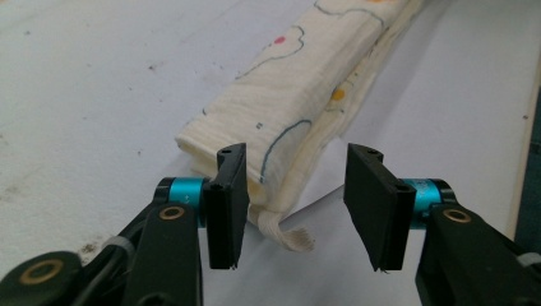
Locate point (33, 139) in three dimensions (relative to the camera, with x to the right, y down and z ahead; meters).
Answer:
(-0.162, -0.009, 0.188)

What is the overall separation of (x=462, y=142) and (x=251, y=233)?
0.466 feet

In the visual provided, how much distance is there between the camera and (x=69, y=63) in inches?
9.41

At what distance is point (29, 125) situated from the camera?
0.196m

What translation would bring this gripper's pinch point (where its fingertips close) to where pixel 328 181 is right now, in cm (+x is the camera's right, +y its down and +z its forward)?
(2.3, 0.9, 4.3)

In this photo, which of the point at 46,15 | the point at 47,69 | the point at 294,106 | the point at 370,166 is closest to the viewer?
the point at 370,166

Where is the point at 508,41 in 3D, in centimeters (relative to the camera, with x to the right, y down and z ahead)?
(19.9, -9.4, 23.0)

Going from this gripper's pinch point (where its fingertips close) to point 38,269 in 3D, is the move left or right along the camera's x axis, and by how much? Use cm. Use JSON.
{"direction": "left", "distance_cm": 5.3}

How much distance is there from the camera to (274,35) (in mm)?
249

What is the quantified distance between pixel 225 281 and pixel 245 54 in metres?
0.179

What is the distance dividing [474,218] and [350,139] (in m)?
0.113

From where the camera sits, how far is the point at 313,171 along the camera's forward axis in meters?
0.159

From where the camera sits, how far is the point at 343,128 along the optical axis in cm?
18.0

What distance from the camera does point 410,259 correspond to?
13.3 cm

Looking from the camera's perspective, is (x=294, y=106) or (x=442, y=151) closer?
(x=294, y=106)

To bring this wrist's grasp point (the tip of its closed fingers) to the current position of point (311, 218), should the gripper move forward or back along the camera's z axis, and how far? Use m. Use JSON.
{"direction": "forward", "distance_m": 0.034}

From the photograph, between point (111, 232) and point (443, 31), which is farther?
point (443, 31)

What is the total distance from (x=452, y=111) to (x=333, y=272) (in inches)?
5.47

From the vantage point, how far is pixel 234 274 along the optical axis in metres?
0.132

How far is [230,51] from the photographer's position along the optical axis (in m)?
0.238

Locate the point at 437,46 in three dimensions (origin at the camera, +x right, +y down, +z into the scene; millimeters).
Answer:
(139, -89, 230)

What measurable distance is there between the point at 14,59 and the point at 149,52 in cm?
12.3

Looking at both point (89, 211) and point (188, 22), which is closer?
point (89, 211)

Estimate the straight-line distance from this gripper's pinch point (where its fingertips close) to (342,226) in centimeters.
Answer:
5.1

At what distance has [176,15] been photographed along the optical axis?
278 mm

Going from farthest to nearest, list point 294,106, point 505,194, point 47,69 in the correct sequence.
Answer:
point 47,69 > point 505,194 > point 294,106

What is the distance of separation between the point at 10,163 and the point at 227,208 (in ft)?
0.615
